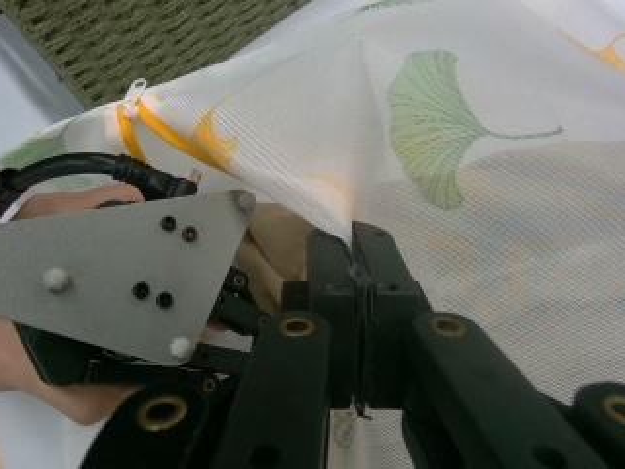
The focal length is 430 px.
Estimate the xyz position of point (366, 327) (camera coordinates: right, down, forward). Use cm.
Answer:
(1.1, 1.8, 8.3)

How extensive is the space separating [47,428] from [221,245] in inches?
7.73

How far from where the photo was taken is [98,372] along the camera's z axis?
0.148 meters

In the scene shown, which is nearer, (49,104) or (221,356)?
(221,356)

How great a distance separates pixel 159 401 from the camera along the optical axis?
5.7 cm

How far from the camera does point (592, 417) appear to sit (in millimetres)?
55

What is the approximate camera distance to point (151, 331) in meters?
0.112

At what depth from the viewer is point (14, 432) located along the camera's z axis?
0.238m

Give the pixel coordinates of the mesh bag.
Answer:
[500,196]

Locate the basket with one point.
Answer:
[139,38]

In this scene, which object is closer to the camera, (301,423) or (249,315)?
(301,423)

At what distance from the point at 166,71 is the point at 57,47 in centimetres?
7.7

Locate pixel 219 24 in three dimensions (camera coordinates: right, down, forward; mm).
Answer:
(-71, -160, 322)

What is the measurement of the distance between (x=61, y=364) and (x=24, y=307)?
0.057m

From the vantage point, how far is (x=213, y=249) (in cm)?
13.1

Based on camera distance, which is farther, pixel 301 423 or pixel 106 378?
pixel 106 378

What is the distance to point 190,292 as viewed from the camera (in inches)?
4.78

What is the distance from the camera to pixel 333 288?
8.5cm

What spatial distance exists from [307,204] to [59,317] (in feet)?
0.246
